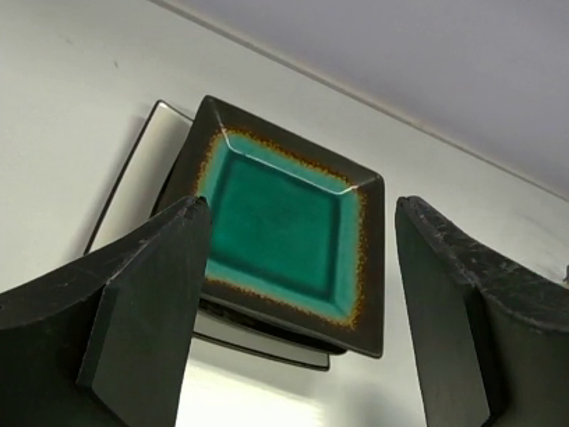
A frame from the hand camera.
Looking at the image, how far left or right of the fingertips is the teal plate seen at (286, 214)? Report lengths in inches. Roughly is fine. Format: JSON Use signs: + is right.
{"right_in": -1}
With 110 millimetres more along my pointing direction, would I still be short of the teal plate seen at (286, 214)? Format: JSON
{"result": true}
